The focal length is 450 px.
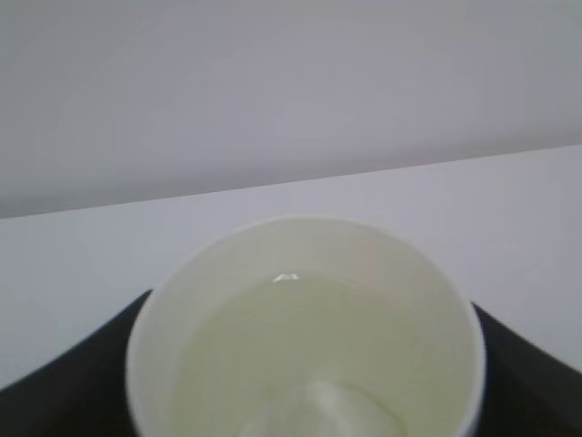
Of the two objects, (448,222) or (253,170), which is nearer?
(448,222)

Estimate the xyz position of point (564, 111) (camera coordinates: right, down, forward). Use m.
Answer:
(0.193, -0.065, 0.318)

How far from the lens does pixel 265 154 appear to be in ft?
1.001

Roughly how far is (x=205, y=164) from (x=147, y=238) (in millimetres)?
73

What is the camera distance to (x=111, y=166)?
296 mm

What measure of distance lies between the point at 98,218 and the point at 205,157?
0.077 metres

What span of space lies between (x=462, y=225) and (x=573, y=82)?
0.499ft

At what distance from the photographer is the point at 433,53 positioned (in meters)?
0.281

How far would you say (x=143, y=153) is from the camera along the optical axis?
0.966 feet

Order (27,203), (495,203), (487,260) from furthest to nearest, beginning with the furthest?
(27,203), (495,203), (487,260)

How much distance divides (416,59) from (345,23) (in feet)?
0.172

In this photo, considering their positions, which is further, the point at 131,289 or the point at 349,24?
the point at 349,24

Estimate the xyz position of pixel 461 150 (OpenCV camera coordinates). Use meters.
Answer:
(0.123, -0.038, 0.324)

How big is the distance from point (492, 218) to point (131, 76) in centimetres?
22.1

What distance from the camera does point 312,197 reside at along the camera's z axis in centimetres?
27.8

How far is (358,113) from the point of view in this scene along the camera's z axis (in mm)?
298

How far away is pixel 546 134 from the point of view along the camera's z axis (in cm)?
32.7

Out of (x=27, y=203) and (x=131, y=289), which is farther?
(x=27, y=203)

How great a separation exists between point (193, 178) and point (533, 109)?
241 millimetres

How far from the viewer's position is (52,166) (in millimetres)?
291

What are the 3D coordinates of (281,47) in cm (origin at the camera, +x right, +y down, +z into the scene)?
(-0.6, -9.3, 26.7)

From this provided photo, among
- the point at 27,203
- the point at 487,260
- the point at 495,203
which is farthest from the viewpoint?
the point at 27,203

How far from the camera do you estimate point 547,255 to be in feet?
0.706
